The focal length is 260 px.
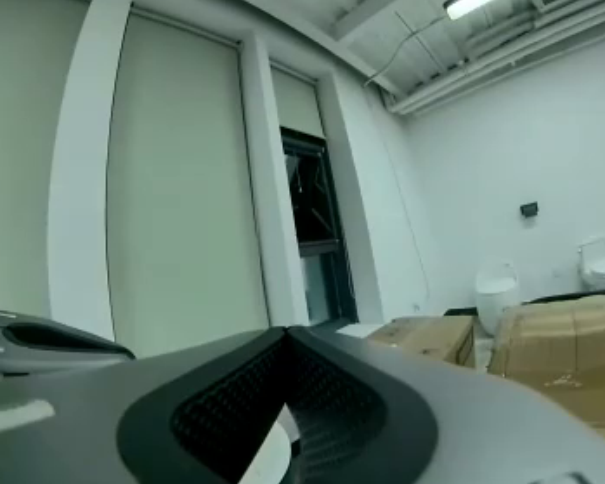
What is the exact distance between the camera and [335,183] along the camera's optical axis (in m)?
1.979

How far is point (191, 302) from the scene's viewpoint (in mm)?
1113

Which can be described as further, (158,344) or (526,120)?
(526,120)

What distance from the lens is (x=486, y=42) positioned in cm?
174.4

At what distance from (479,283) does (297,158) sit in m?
1.910

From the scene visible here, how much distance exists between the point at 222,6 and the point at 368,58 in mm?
1499

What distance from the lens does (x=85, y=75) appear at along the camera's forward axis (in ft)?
2.319

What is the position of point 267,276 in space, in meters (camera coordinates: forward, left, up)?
(1.385, 0.182, -0.185)

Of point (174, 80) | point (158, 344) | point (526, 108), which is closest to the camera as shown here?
point (158, 344)

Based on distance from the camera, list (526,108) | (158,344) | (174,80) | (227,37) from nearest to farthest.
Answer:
(158,344) → (174,80) → (227,37) → (526,108)

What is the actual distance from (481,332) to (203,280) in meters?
2.206

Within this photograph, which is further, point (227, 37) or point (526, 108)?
point (526, 108)

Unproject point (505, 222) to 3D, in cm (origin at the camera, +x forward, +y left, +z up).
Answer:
(217.3, -193.7, 12.2)

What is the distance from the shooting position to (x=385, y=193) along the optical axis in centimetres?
209.1

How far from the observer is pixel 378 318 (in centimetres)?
182.0

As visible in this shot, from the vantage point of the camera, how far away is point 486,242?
2315mm

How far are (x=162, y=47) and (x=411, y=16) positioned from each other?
195.5 cm

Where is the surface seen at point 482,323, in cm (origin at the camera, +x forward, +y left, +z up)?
(197.1, -150.0, -72.1)

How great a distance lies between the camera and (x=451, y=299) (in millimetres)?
2566

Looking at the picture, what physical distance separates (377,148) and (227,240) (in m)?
1.560

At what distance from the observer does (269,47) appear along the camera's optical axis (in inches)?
60.42

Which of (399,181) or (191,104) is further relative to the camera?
(399,181)

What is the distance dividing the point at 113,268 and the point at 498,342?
1.369 meters
